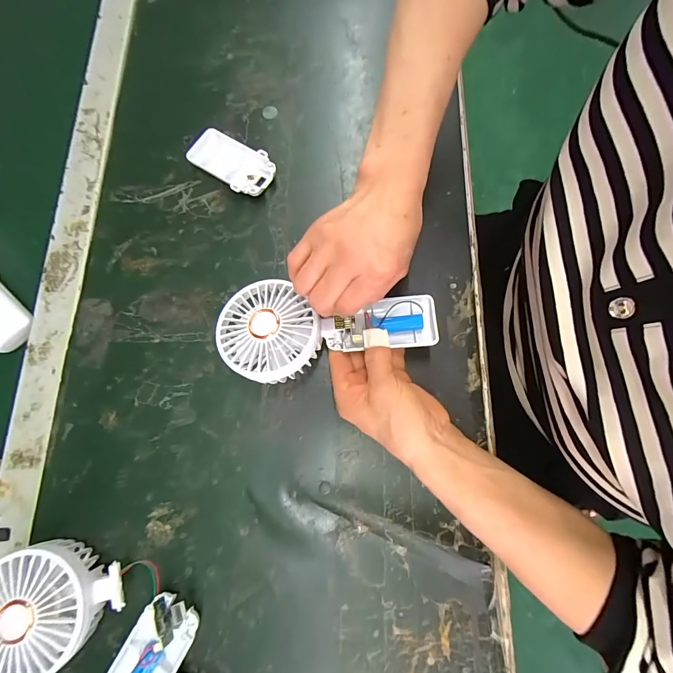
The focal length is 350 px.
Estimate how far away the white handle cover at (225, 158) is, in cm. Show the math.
Edge pixels: (198, 138), (270, 184)
Actual span ≈ 9.1 cm
Apparent span = √((270 - 198)² + (184 - 138)²) = 85 px
Distance from the camera = focal length × actual span / apparent span = 350 × 9.1 / 85 = 37.5 cm
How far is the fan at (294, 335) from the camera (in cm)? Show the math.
Edge pixels: (217, 349), (432, 297)
Actual span ≈ 18.5 cm
Apparent span = √((432 - 217)² + (349 - 297)²) = 221 px
Distance from the camera = focal length × actual span / apparent span = 350 × 18.5 / 221 = 29.3 cm
